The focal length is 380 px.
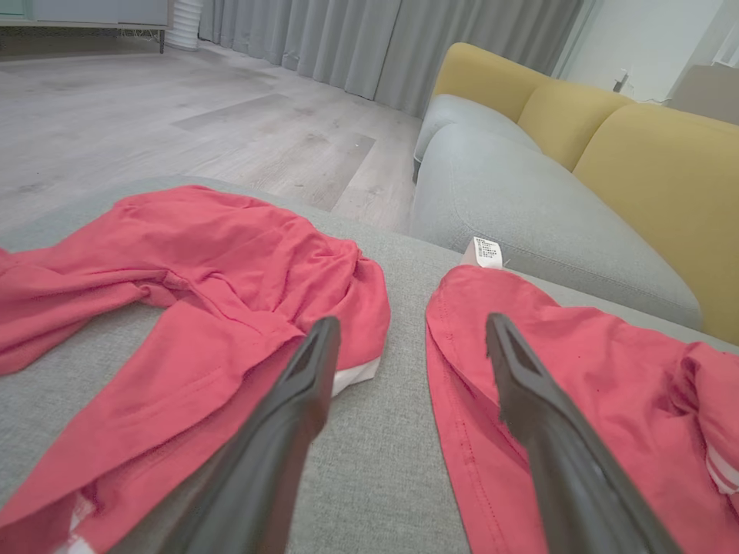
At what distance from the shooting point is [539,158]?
1.31 m

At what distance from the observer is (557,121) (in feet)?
5.93

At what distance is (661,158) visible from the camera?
3.274ft

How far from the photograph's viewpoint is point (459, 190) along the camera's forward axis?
781 mm

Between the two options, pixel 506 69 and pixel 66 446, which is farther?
pixel 506 69

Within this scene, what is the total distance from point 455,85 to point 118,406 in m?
2.89

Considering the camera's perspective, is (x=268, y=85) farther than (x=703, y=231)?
Yes

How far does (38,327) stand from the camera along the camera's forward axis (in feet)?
0.66

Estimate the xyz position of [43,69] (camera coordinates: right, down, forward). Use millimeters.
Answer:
(-1361, -869, 1675)

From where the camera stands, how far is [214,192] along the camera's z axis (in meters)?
0.32

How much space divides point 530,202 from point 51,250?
75.2 centimetres

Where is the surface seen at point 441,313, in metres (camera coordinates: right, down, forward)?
(0.057, 0.029, 0.294)

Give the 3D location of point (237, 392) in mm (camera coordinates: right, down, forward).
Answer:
(-64, 56, 187)

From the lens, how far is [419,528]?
0.552 ft

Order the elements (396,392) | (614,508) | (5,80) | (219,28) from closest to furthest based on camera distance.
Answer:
(614,508)
(396,392)
(5,80)
(219,28)

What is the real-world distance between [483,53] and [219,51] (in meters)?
2.11

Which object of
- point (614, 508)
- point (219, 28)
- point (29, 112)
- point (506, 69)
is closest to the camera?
point (614, 508)

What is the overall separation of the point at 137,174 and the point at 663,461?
4.438ft

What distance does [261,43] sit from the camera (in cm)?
342.9

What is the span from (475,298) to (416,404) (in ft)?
0.36

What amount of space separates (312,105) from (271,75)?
0.72 metres

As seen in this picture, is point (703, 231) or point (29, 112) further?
point (29, 112)

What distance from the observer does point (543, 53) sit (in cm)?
313.0
